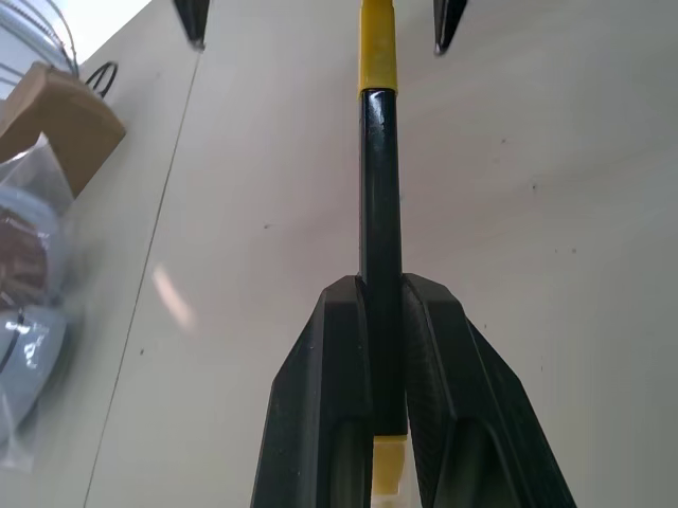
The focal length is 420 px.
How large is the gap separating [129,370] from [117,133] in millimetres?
303

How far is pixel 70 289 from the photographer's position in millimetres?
358

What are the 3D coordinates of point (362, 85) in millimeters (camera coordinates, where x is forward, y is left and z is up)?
(110, -6, 45)

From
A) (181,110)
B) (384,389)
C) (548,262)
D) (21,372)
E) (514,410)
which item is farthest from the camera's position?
(181,110)

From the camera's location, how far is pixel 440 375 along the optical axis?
6.4 cm

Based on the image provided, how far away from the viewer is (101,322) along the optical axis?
315mm

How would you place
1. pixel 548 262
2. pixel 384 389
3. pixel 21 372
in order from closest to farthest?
pixel 384 389 → pixel 548 262 → pixel 21 372

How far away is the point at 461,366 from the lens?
0.211 feet

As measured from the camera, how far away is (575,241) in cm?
14.1

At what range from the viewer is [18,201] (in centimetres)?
32.8

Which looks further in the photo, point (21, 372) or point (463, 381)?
point (21, 372)

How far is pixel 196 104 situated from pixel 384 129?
0.33 meters

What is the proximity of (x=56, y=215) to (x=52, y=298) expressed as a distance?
7.1 cm

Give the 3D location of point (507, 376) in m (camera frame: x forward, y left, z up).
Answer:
(0.065, -0.026, -0.019)

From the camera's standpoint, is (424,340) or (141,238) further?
(141,238)

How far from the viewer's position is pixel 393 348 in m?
0.09

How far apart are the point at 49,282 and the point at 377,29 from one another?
35.1cm

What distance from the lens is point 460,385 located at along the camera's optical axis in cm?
6.2

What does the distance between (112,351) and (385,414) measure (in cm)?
26.4

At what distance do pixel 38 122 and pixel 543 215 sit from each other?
0.47m

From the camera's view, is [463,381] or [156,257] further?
[156,257]

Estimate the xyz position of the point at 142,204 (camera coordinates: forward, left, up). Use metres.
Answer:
(0.361, 0.170, 0.044)

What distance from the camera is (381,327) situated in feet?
0.29
